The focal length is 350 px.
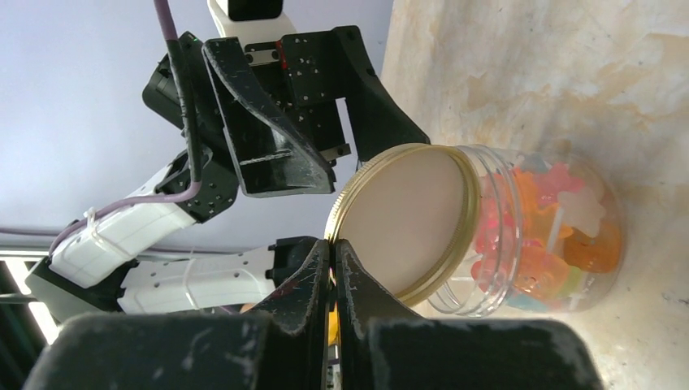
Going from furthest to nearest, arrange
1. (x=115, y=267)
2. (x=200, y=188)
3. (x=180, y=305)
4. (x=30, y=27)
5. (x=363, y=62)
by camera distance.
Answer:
(x=30, y=27)
(x=180, y=305)
(x=115, y=267)
(x=200, y=188)
(x=363, y=62)

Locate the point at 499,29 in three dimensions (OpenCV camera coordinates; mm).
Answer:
(108, -117, 243)

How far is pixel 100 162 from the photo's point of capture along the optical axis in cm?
67.3

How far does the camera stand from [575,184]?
0.15 meters

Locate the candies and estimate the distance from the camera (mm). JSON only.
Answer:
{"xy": [540, 224], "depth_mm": 149}

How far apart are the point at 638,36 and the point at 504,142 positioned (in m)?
0.10

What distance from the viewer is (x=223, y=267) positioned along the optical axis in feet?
1.47

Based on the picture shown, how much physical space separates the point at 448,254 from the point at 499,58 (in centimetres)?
16.0

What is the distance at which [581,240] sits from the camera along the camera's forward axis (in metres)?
0.15

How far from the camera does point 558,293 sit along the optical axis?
15.2cm

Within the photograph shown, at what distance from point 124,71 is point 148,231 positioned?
0.37m

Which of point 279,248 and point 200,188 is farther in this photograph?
point 279,248

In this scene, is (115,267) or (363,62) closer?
(363,62)

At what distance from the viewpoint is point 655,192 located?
0.13 metres

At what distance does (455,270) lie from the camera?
160mm

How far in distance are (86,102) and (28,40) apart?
112 millimetres

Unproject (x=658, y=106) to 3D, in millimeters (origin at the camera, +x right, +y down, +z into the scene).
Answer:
(121, -35, 134)

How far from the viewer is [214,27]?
0.57 meters
